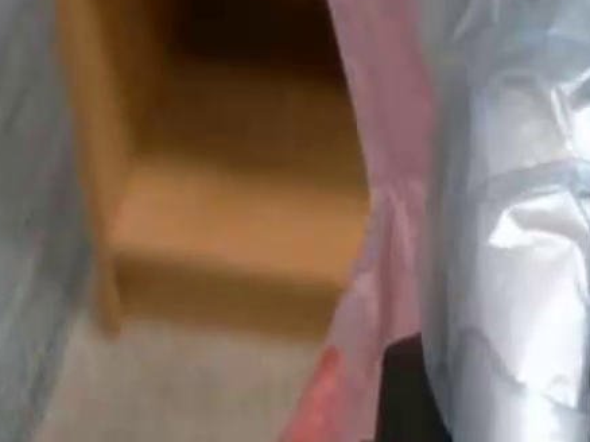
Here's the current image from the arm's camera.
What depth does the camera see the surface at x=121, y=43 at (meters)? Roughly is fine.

About 0.46 meters.

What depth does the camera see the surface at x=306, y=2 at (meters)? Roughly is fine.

About 0.69 meters.

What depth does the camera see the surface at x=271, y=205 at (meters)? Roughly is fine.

About 0.50 meters.

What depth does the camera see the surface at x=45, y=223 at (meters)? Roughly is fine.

About 0.57 meters.

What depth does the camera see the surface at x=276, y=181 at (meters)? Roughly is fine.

About 0.52 meters.

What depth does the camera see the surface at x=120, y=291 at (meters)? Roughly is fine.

About 0.49 meters.

